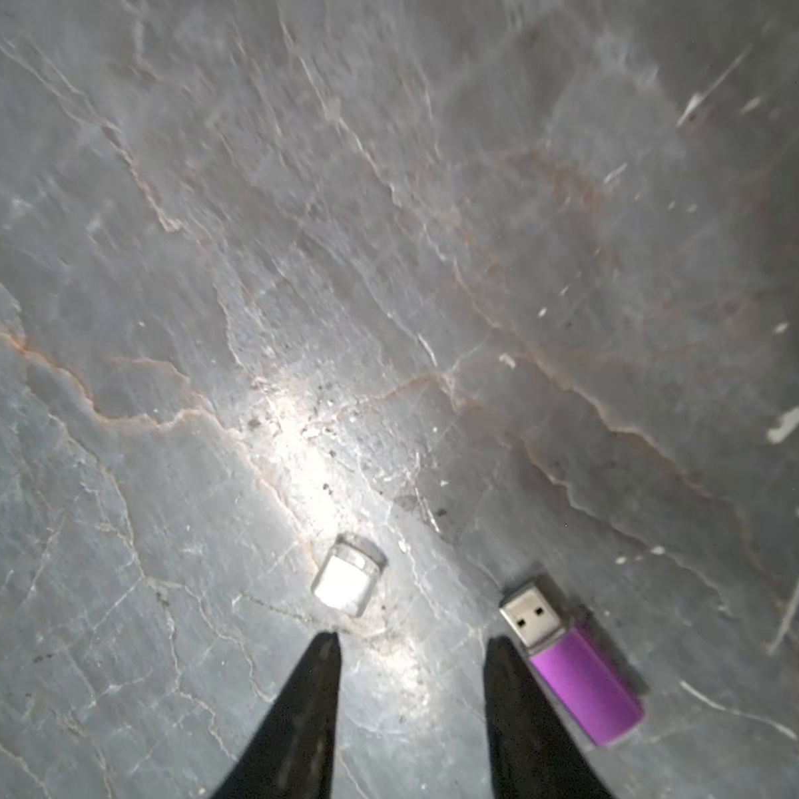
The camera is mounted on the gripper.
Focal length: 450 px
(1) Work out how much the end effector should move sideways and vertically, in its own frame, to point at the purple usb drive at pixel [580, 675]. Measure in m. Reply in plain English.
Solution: To line the gripper up with the purple usb drive at pixel [580, 675] in its own frame, it should move 0.044 m right and 0.029 m down.
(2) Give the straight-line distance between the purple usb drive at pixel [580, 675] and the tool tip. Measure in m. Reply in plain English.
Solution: From the fingertips, the distance to the purple usb drive at pixel [580, 675] comes to 0.055 m.
